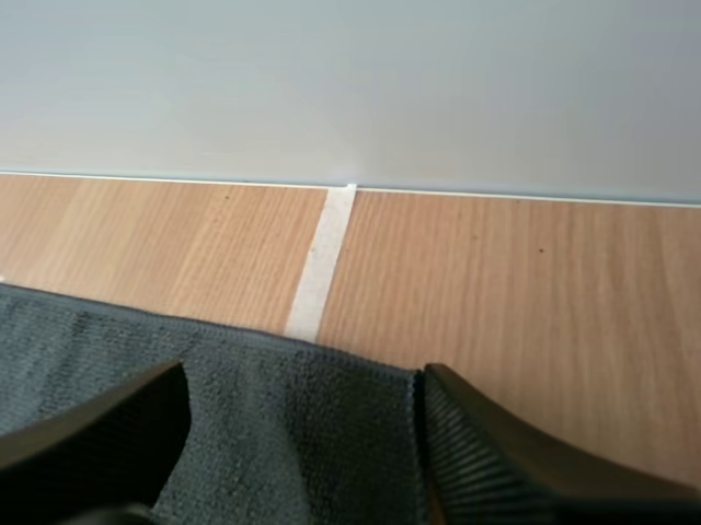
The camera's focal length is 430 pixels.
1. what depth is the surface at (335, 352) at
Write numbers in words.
fourteen centimetres
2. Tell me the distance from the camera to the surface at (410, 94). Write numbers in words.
eleven centimetres
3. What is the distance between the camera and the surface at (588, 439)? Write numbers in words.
eleven centimetres
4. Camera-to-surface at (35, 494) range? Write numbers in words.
six centimetres
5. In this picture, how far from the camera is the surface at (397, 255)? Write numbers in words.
fifteen centimetres
